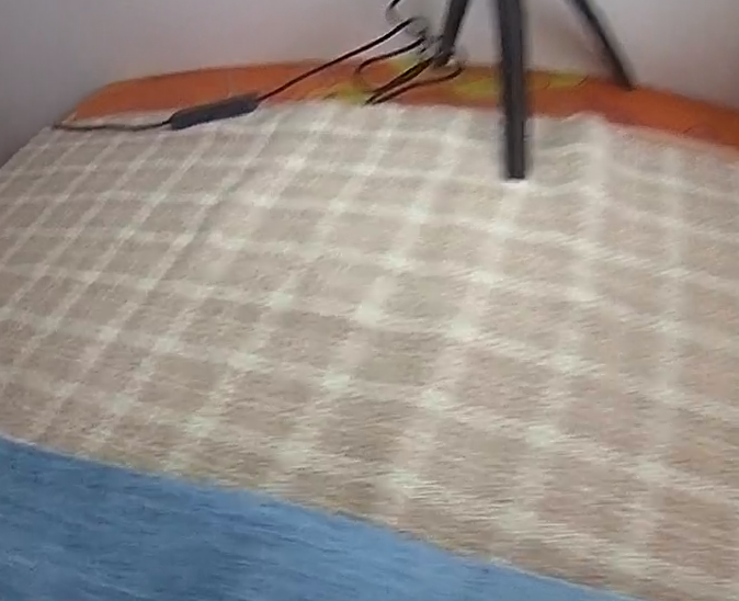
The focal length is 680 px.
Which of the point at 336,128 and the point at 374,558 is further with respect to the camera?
the point at 336,128

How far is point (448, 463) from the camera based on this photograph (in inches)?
10.10

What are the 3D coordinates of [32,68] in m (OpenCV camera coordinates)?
(-0.358, -0.281, 0.667)

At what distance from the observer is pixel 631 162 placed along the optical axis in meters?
0.389

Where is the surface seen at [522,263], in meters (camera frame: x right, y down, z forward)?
(0.077, -0.020, 0.334)

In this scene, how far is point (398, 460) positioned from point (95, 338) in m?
0.181

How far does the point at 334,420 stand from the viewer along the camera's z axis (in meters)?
0.277

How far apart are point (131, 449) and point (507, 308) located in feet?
0.604

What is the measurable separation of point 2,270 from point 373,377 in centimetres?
28.1

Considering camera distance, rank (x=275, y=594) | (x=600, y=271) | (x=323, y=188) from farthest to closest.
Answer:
(x=323, y=188) > (x=600, y=271) > (x=275, y=594)

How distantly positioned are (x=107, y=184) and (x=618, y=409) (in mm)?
374

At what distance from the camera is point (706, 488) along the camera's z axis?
236 mm

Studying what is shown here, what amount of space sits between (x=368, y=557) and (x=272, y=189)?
25.3cm

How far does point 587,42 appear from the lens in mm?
465

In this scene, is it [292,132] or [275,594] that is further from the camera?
[292,132]

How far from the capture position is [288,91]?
1.669 ft

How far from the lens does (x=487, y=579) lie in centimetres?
21.3

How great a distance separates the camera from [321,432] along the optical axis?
0.273 m

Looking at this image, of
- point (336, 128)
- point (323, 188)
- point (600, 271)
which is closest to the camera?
point (600, 271)

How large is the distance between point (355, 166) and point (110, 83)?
0.375m

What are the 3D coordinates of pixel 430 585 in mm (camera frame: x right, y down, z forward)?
(24, 92, 211)

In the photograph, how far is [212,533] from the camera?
24.0cm

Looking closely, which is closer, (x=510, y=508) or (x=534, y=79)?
(x=510, y=508)
